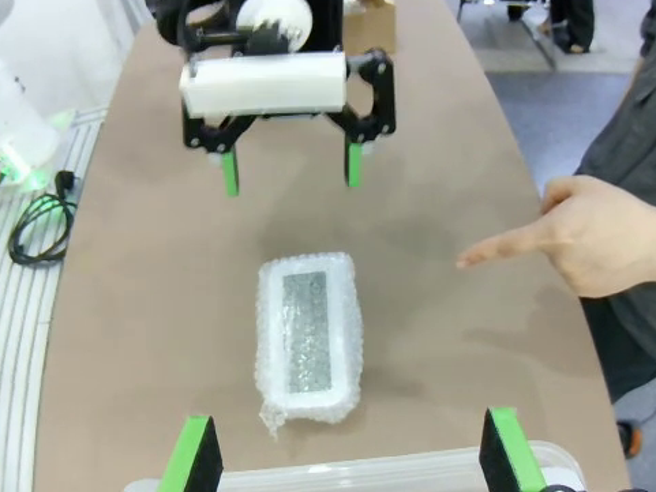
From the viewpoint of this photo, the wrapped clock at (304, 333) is 0.43 m away.
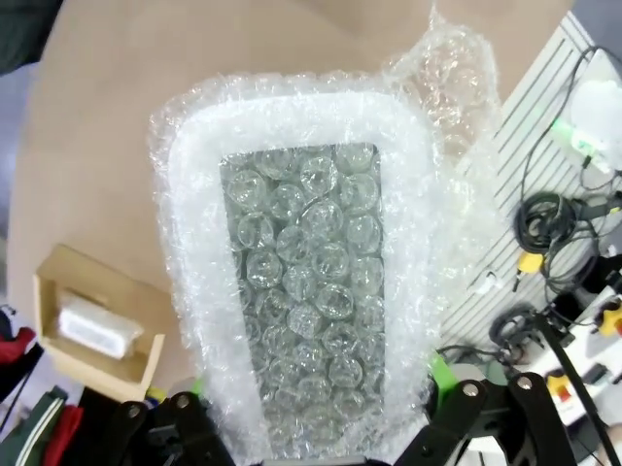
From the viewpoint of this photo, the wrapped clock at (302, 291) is 0.09 m away.
